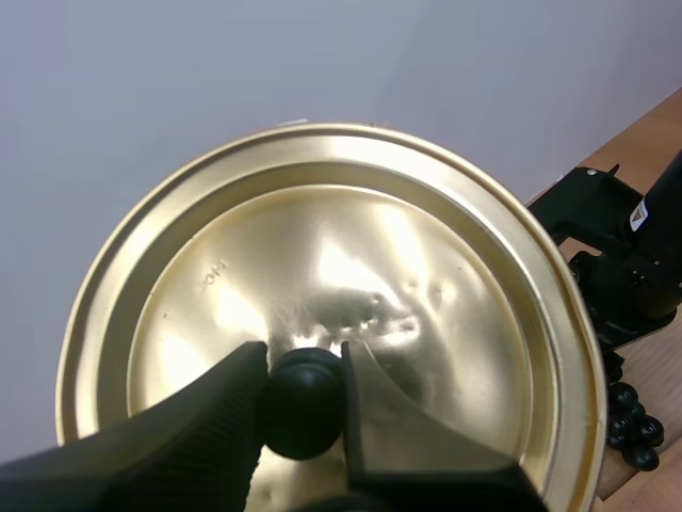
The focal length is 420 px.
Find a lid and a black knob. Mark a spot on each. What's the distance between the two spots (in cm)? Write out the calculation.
Lid: at (304, 235), depth ≈ 14.5 cm
Black knob: at (640, 456), depth ≈ 32.9 cm
Difference in the image plane ≈ 30.1 cm
Depth difference = 32.9 - 14.5 = 18.4 cm
Distance = √(difference in the image plane² + depth difference²) = √(30.1² + 18.4²) = 35.3 cm
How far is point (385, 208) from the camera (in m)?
0.141
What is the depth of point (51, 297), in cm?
32.6
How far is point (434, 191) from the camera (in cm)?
13.2
